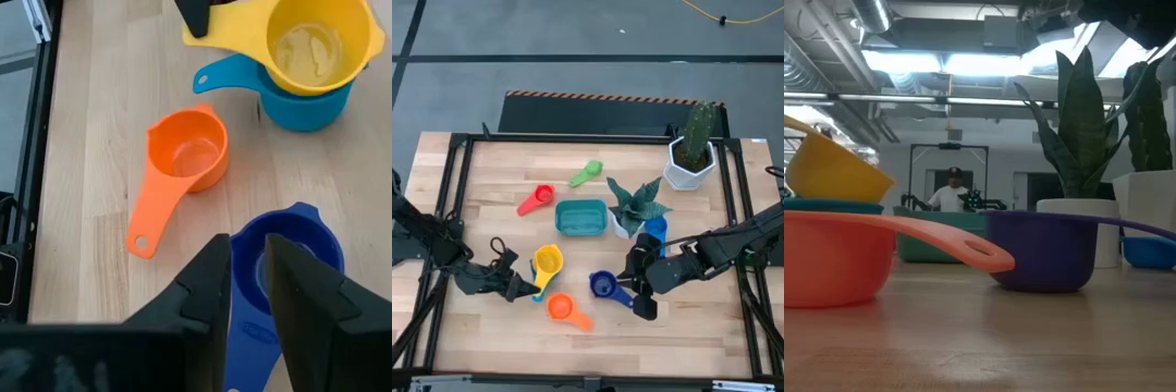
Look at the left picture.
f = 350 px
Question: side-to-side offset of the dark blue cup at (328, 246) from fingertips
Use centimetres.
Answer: 6.5 centimetres right.

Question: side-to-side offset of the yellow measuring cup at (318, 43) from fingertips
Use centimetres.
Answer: 6.6 centimetres right.

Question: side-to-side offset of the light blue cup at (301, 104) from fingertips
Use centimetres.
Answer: 5.8 centimetres right.

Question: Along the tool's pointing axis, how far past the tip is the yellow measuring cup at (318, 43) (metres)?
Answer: About 0.186 metres.

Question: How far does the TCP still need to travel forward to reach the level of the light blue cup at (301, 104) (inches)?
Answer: About 7.5 inches.

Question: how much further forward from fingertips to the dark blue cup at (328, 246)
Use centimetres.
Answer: About 11.1 centimetres.

